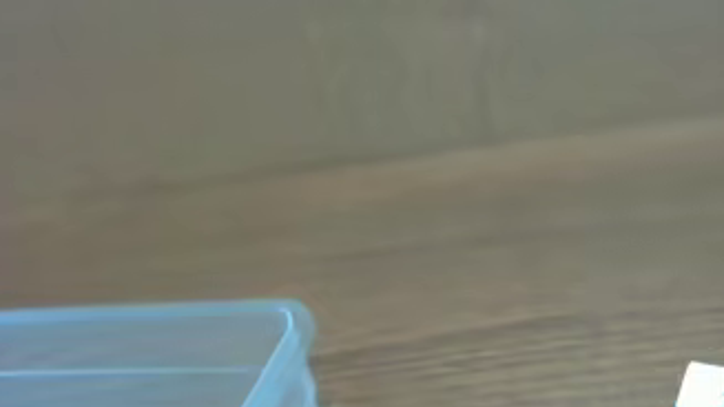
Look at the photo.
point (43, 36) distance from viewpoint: 703 mm.
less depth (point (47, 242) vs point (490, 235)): Point (490, 235).
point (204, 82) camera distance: 683 mm.
